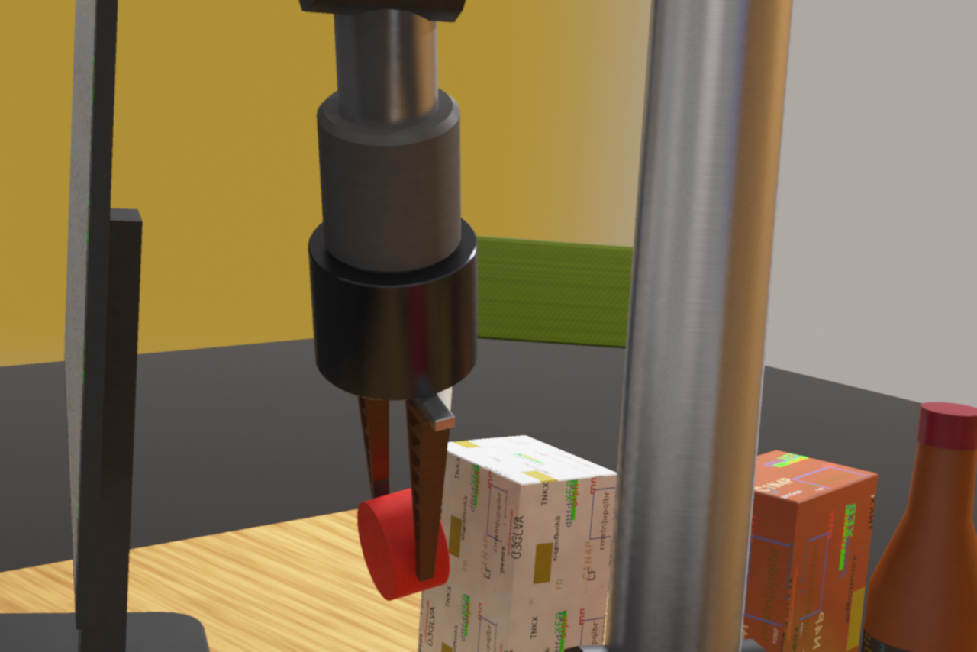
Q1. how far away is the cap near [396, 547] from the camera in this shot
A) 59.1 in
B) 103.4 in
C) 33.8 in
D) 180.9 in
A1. C

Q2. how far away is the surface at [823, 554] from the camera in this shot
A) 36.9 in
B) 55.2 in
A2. A

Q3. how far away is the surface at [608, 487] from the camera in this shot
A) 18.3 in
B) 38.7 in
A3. B

